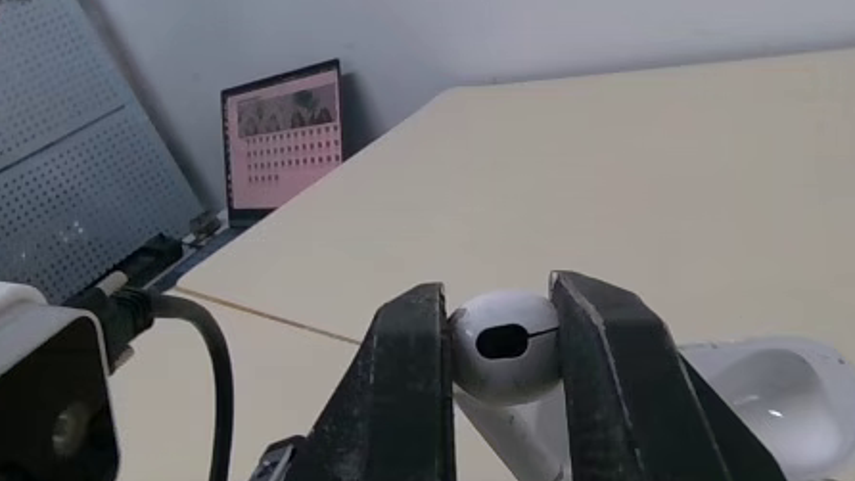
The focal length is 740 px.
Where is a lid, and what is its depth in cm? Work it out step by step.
Pixel: (804, 399)
Edges: (751, 339), (854, 460)
Span in the image = √((854 - 751)² + (460 - 339)²) = 159 px
Real span ≈ 2.1 cm
Distance = focal length · real span / span in the image = 740 · 2.1 / 159 = 9.8 cm
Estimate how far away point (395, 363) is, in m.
0.076
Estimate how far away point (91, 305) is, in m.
0.147
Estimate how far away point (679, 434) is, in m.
0.065
